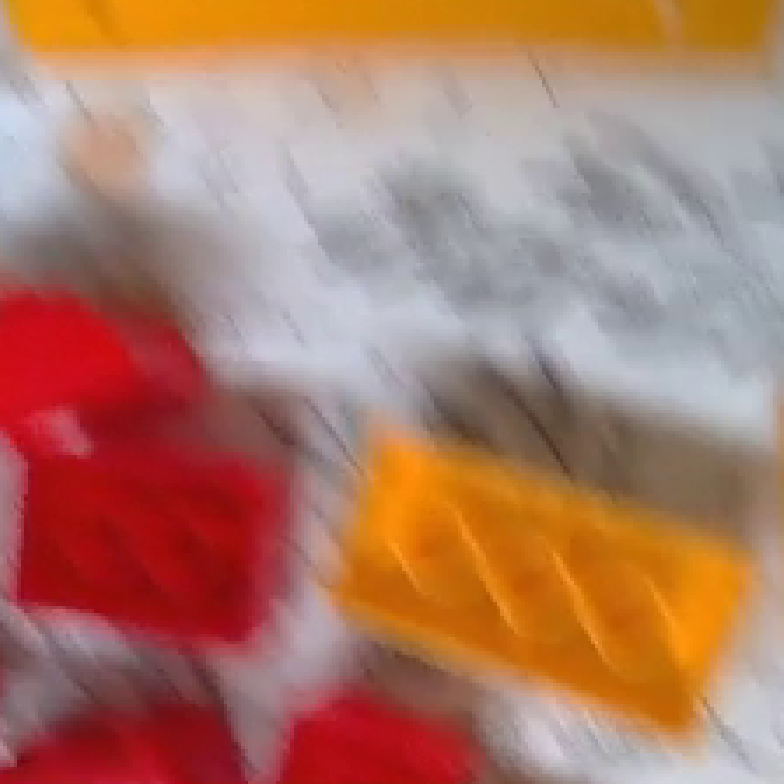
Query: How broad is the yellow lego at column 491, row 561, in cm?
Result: 3.1 cm
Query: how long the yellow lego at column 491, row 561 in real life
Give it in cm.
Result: 6.1 cm
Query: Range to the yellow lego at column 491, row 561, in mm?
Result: 221 mm
